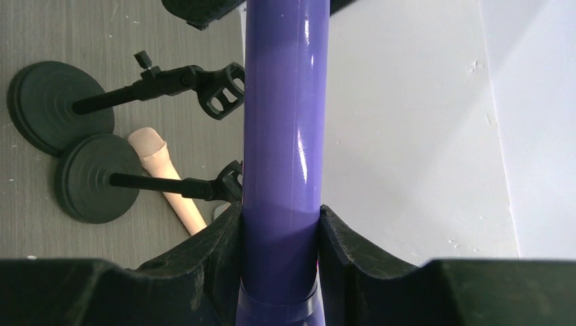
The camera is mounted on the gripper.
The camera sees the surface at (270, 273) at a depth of 11.6 centimeters.
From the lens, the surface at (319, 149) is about 11.6 centimeters away.
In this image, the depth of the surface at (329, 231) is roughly 9.9 centimeters.
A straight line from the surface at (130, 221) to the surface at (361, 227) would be 50.8 centimeters long.
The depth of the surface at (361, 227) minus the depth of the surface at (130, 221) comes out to 29.9 centimeters.
